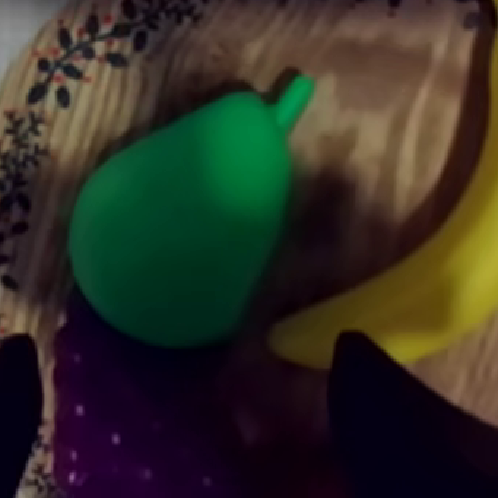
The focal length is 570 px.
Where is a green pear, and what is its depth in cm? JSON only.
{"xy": [175, 234], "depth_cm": 15.6}
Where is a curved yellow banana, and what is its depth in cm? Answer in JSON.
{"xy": [497, 227], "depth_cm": 15.3}
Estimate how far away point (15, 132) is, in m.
0.20
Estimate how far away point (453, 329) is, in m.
0.16
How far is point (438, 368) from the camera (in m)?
0.20
